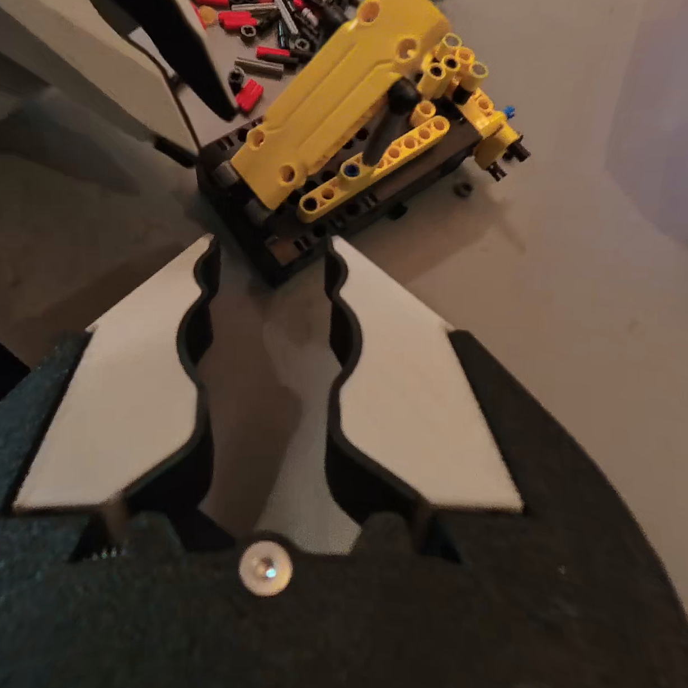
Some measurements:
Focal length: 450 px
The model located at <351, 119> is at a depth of 0.127 m.
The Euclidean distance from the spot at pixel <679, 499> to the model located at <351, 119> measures 0.206 m.
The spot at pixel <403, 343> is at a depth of 0.095 m.
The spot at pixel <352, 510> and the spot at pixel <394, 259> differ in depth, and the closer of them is the spot at pixel <352, 510>.
